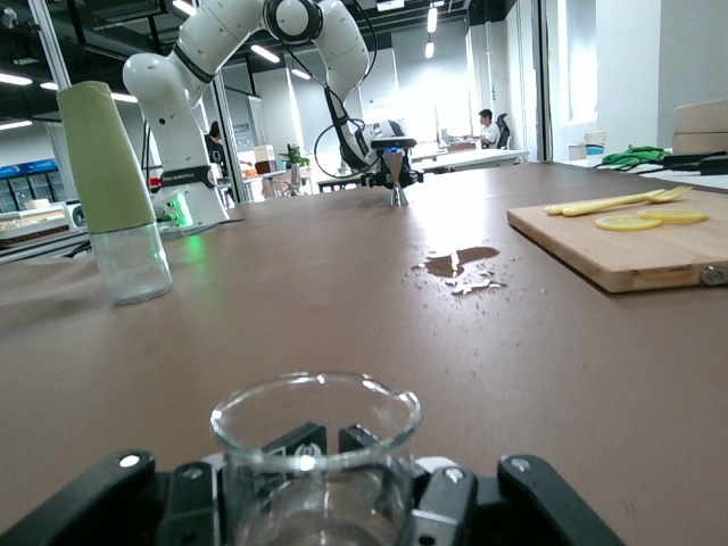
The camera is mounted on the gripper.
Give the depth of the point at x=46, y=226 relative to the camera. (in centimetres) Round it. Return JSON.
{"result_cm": 169}
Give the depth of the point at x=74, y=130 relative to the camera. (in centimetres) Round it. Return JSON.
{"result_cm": 45}
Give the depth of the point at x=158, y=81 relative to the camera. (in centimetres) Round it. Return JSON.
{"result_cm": 90}
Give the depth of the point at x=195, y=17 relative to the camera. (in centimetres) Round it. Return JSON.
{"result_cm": 91}
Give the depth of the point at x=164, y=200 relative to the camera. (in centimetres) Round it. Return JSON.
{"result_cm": 103}
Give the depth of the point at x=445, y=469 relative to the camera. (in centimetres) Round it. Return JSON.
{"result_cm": 12}
